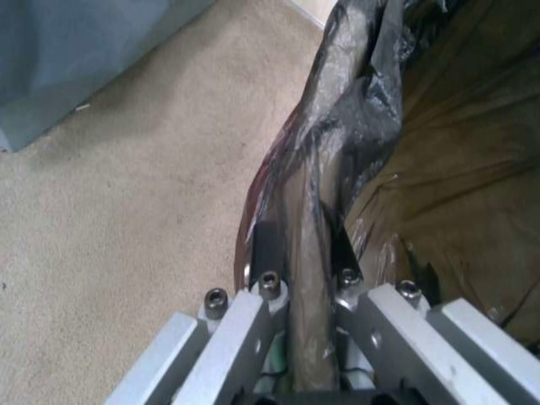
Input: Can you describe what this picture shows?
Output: A metal gripper seen from above has its jaws on either side of a rim covered in thin, dark, see-through plastic, with pale flooring to the left and a grey object in the upper left corner.
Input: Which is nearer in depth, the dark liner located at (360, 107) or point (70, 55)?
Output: dark liner located at (360, 107)
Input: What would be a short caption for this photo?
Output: Gripper holding a bin liner's edge
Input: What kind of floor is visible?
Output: Beige carpet
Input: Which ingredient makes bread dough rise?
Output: Yeast
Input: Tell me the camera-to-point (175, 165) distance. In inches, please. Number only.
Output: 17.5
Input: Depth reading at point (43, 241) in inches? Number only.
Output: 13.2
